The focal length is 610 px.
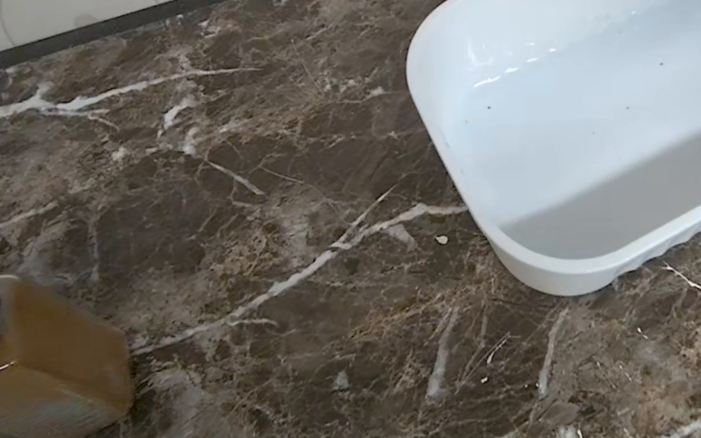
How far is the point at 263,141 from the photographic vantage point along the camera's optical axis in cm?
38.8

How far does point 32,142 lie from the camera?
0.43m

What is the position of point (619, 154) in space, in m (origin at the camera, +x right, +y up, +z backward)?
(0.152, 0.033, -0.319)

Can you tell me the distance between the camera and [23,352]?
0.27 m

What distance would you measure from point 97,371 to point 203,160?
126mm

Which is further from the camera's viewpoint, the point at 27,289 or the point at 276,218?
the point at 276,218

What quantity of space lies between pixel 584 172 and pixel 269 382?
192 millimetres

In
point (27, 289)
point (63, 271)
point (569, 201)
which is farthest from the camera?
point (63, 271)

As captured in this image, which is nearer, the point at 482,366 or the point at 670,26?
the point at 482,366

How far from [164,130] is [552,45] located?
0.804 feet

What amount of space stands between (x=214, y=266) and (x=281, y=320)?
0.165ft

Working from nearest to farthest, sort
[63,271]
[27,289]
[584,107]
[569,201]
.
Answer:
1. [27,289]
2. [569,201]
3. [584,107]
4. [63,271]

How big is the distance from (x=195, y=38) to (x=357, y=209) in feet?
0.58

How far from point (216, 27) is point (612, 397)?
335mm

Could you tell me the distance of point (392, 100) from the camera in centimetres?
37.7

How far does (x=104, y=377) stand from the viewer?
0.32m

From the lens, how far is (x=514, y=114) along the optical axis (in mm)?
346

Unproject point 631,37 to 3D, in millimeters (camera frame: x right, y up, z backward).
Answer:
(175, 106, -344)

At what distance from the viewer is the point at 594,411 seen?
27.6cm

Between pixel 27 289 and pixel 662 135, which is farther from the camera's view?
pixel 662 135

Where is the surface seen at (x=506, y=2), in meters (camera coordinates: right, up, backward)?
(0.086, 0.113, -0.318)

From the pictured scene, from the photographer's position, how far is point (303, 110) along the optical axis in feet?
1.28

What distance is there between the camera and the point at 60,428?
0.32 m
